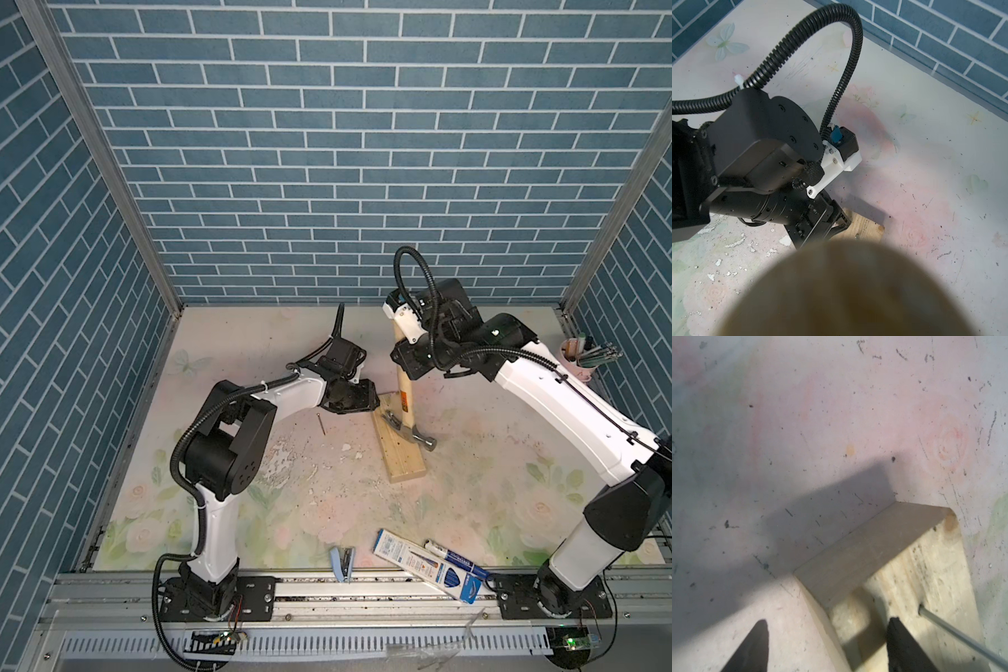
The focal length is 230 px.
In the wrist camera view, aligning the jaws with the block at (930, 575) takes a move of 1.9 in to the right and 0.4 in up.
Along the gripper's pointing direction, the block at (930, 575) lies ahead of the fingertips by 0.6 in.
